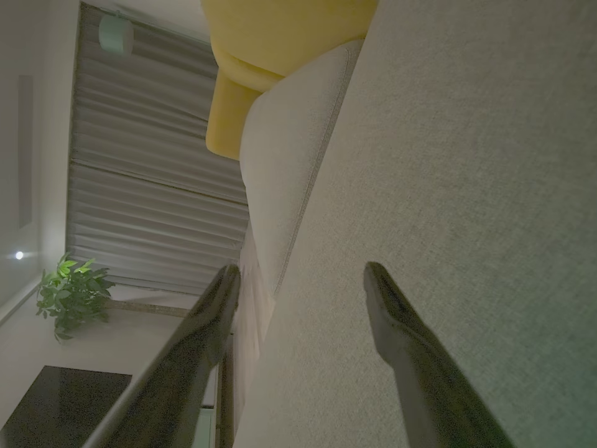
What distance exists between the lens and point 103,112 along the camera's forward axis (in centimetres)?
337.3

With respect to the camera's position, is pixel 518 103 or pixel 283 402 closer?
pixel 518 103

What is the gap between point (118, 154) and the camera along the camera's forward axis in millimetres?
3510

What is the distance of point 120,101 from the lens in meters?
3.371

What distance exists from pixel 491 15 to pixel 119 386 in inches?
125.35

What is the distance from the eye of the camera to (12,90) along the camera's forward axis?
2.768 metres

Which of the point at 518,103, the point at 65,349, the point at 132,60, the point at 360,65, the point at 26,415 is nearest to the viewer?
the point at 518,103

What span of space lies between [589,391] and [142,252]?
4295 mm

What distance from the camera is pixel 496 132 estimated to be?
147 millimetres

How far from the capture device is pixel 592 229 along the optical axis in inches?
4.03

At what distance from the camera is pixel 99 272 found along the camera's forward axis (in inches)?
126.63

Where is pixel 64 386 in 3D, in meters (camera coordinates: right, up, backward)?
(-1.925, -1.335, -2.353)

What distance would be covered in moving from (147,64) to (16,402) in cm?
333.9

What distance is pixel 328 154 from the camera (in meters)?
0.388

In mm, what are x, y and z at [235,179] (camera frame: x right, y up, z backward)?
(-769, 536, -3776)

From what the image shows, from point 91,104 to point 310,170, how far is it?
374.1 cm

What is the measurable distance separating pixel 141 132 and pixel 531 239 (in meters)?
3.983

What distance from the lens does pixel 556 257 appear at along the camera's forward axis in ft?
0.362

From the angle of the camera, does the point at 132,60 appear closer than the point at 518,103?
No

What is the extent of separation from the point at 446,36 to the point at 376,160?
8.9 cm

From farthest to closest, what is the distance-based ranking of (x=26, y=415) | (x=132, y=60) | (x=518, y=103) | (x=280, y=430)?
(x=132, y=60) > (x=26, y=415) > (x=280, y=430) > (x=518, y=103)

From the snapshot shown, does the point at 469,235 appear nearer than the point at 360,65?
Yes

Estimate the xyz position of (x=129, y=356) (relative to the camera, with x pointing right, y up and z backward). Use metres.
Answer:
(-1.660, -1.303, -2.880)
